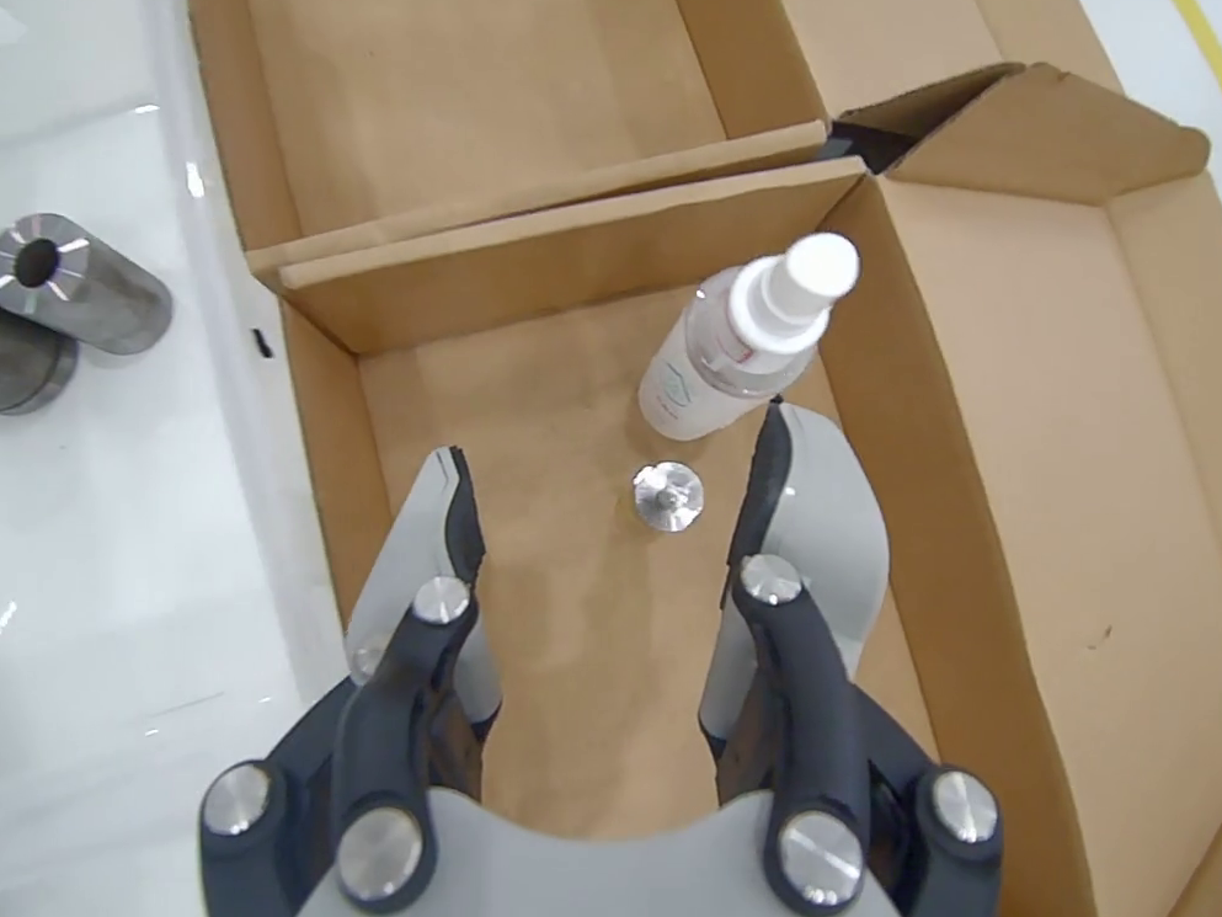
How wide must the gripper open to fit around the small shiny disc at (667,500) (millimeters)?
29mm

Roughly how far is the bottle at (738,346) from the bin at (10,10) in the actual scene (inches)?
11.7in

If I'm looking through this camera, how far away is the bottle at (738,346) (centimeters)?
15.5cm

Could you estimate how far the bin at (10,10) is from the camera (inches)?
7.7in

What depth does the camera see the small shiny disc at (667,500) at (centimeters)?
24.4cm

